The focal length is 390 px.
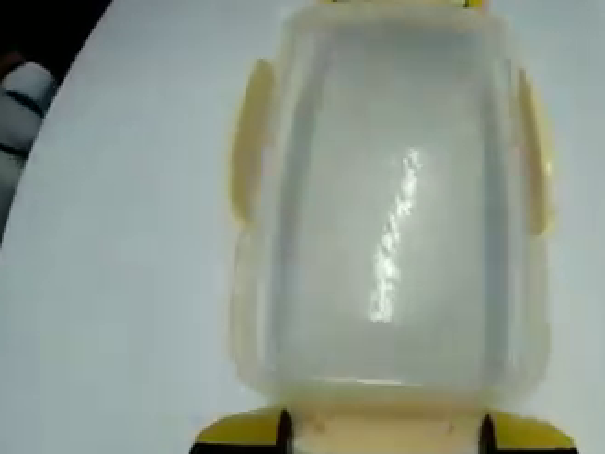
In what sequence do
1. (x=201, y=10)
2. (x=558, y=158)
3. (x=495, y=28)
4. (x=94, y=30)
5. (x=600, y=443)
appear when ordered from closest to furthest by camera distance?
(x=600, y=443) → (x=558, y=158) → (x=495, y=28) → (x=201, y=10) → (x=94, y=30)

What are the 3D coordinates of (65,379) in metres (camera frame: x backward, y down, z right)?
(-0.187, 0.085, -0.145)

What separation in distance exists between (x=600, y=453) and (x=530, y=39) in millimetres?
249

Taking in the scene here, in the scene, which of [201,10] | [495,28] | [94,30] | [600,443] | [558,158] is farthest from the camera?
[94,30]

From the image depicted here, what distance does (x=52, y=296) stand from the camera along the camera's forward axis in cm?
20.4

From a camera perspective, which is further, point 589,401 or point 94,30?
point 94,30

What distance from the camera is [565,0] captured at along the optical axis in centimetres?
20.8

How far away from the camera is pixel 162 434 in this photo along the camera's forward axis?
6.65 inches

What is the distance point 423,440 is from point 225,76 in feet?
0.71

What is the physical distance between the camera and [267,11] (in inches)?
9.44

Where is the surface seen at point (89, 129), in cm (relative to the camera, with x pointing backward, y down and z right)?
(-23.7, -6.7, -15.1)

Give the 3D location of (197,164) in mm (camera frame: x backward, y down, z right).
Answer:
(-209, -34, -59)

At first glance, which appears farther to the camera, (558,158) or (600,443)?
(558,158)

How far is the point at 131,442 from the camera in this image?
0.558 ft

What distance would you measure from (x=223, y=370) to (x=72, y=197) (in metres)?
0.15

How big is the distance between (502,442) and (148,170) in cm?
21.4

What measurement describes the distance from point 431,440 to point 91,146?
254 mm

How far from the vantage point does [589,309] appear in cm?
14.8

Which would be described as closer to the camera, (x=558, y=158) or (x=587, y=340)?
(x=587, y=340)

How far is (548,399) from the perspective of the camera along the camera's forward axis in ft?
0.46

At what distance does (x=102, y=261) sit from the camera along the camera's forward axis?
0.667 feet

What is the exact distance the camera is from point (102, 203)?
8.47 inches

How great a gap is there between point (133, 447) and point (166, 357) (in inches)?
2.21
